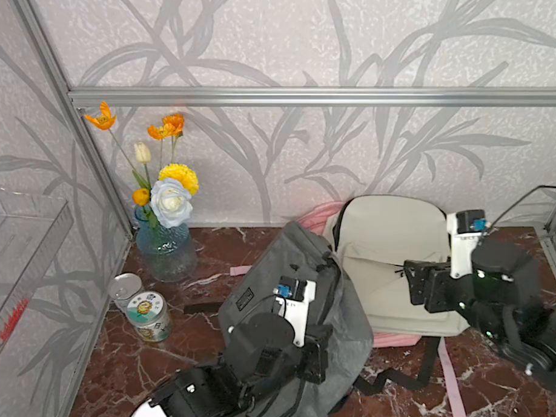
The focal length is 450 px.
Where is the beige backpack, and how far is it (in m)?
(377, 242), 1.096 m
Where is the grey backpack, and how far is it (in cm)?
(309, 408), 72.1 cm
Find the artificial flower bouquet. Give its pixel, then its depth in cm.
(168, 196), 81.7 cm
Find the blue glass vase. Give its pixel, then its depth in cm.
(168, 254), 104.3 cm
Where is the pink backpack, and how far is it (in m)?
(319, 217), 1.186 m
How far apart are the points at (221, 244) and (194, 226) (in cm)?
10.7
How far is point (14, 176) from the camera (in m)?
0.831
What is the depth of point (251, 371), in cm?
51.0
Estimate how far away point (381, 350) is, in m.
0.992
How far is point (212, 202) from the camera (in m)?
1.216
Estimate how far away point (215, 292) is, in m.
1.095
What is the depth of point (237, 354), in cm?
48.9
